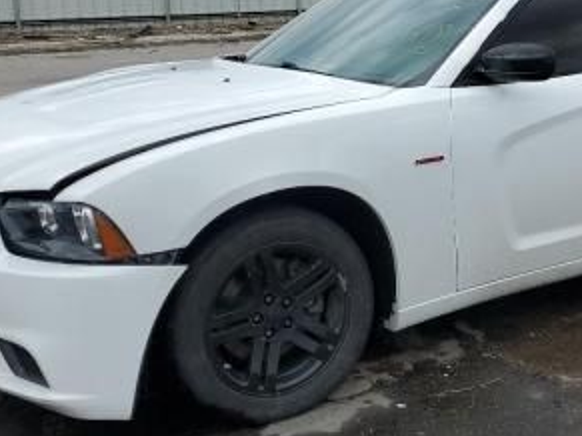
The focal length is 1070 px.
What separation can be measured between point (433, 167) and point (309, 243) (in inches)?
22.2

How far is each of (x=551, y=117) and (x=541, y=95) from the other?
0.31ft

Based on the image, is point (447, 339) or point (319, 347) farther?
point (447, 339)

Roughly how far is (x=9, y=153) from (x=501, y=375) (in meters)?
1.98

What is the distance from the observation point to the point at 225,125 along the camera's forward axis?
141 inches

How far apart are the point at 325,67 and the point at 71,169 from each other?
136 centimetres

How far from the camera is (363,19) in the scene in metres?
4.65

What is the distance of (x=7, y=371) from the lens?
350cm

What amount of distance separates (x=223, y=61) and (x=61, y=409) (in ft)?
6.85

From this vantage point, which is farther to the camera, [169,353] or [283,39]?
[283,39]

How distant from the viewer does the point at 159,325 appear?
11.4 ft

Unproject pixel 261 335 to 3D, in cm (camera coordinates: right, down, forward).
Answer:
(-10, 39, 369)

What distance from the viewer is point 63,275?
130 inches

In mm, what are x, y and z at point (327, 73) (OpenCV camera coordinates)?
(145, -586, 4310)

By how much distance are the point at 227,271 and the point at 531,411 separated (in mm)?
1214

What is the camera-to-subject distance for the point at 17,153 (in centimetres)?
359

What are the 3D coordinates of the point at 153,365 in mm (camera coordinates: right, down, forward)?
(-443, 475, 3590)

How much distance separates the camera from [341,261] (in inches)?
147

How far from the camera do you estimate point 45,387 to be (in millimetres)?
3409

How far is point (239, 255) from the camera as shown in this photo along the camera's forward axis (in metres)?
3.52
